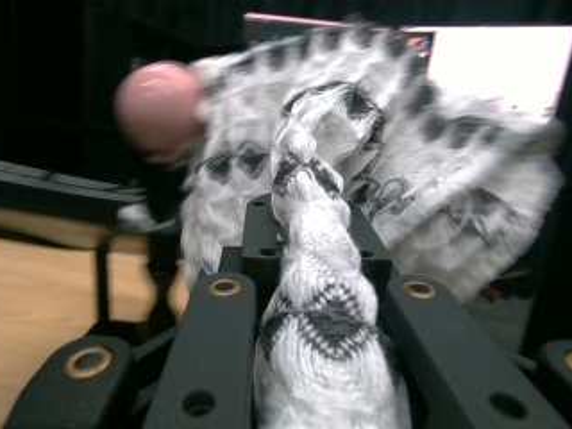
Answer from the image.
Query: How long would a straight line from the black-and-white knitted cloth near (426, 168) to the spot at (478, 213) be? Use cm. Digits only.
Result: 2.4
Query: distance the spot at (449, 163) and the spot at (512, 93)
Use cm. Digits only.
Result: 156.5
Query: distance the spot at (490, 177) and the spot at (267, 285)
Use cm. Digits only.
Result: 10.1
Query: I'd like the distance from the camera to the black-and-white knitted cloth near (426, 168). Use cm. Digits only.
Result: 14.4
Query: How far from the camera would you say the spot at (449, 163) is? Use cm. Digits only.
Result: 14.4
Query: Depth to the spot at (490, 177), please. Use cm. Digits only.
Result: 14.3
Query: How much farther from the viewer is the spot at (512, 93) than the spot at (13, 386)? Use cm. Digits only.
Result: 112.3
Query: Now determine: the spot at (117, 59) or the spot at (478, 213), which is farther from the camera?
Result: spot at (117, 59)
